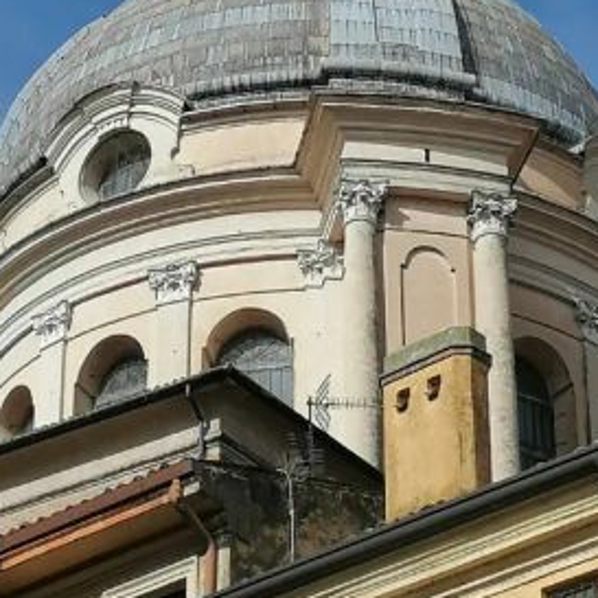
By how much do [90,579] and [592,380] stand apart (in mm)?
18614

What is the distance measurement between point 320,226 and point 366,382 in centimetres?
330

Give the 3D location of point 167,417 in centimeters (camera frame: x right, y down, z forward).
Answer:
(-128, 115, 3060)

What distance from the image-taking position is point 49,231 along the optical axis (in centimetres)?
4471

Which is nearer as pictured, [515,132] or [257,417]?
[257,417]

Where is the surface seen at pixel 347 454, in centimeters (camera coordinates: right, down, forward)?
(47, 152, 3060)

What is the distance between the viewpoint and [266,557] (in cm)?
2618

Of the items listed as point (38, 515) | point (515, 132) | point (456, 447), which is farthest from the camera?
point (515, 132)

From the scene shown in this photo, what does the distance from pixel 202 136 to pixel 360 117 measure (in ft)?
9.69

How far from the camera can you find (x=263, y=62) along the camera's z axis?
46.3m

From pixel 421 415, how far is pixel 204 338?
52.9 ft

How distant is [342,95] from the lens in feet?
143

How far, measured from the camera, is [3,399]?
4504 cm

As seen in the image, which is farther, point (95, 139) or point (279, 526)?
point (95, 139)

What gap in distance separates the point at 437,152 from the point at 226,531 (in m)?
18.5

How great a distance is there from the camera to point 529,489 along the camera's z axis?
2295 cm

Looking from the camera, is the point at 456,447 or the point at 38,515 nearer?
the point at 456,447

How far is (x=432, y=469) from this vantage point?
26442 millimetres

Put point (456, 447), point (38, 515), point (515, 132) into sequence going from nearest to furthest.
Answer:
point (456, 447), point (38, 515), point (515, 132)

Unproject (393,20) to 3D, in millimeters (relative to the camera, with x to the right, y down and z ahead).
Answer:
(1408, -4159, 46777)

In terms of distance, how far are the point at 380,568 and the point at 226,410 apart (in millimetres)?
6217

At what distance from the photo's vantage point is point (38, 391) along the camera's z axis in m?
44.2

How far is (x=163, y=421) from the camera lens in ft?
101
